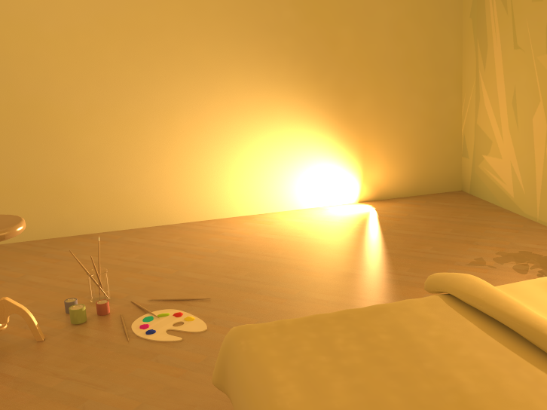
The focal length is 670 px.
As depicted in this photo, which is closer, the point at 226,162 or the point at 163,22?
the point at 163,22

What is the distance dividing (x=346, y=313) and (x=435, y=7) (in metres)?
3.49

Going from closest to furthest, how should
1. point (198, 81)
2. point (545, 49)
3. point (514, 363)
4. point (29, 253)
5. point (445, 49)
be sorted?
point (514, 363)
point (545, 49)
point (29, 253)
point (198, 81)
point (445, 49)

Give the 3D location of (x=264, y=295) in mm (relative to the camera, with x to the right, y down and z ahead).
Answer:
(-46, 458, 3397)

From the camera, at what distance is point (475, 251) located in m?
3.84

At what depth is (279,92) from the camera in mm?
4768

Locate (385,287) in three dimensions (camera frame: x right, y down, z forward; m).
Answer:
(0.57, 0.42, 3.40)

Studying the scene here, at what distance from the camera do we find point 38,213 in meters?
4.59

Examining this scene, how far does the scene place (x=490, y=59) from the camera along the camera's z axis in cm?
465

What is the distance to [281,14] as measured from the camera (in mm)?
4645

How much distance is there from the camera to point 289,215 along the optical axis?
16.0 ft

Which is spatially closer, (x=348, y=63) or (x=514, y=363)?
(x=514, y=363)

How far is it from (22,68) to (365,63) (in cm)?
235

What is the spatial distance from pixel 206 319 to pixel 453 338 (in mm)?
1535

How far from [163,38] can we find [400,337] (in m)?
3.20

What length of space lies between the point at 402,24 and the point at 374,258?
6.48 ft

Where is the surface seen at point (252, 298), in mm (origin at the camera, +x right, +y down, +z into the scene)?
(-106, 466, 3378)

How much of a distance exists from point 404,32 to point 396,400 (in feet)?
12.4

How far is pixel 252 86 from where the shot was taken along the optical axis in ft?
15.5

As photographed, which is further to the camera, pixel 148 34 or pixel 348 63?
pixel 348 63

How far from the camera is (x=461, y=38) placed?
4993 millimetres

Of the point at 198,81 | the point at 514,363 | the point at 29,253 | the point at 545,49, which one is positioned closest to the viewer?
the point at 514,363

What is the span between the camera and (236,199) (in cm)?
488
